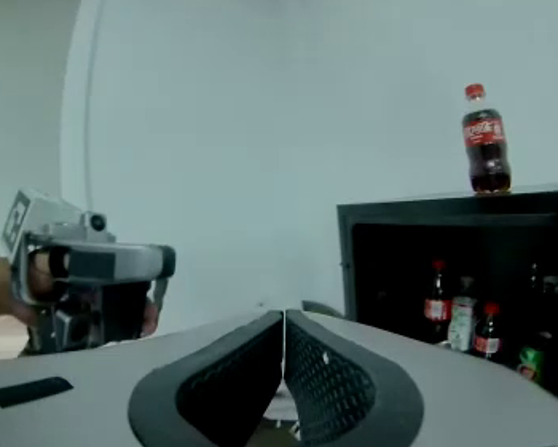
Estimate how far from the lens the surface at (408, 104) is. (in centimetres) Approximately 61.6 cm.
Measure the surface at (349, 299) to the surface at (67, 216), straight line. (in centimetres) My estimate is 44.4 cm.
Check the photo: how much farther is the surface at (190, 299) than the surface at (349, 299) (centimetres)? 47.2 cm.
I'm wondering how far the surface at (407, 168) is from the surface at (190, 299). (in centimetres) Looks like 89.7 cm.
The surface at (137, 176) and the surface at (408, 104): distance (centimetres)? My estimate is 95.4 cm.
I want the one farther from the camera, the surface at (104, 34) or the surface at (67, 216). Farther: the surface at (104, 34)
